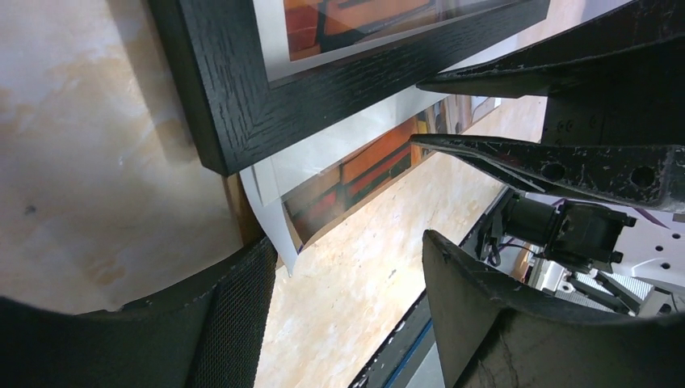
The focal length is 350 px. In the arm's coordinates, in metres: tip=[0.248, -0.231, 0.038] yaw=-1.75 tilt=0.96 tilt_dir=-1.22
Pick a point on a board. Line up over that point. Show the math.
Board: at (246, 213)
Where the gripper would land: (301, 218)
Offset right in the image ≈ -0.029 m
Offset up in the image ≈ 0.014 m
Image right, in the arm's axes = (cos(yaw), sin(yaw)) = (cos(-1.75), sin(-1.75)) = (-0.178, -0.984)
Image up, in the arm's axes = (-sin(yaw), cos(yaw)) = (0.984, -0.178)
Move = offset right * image right + offset up * image up = -0.029 * (-0.178, -0.984) + 0.014 * (0.984, -0.178) = (0.019, 0.026) m
Target = tip + move = (0.248, -0.231) + (0.019, 0.026) = (0.267, -0.205) m
Distance to move = sqrt(0.019^2 + 0.026^2) = 0.032 m
Already lined up (within 0.02 m)? 0.032 >= 0.02, so no
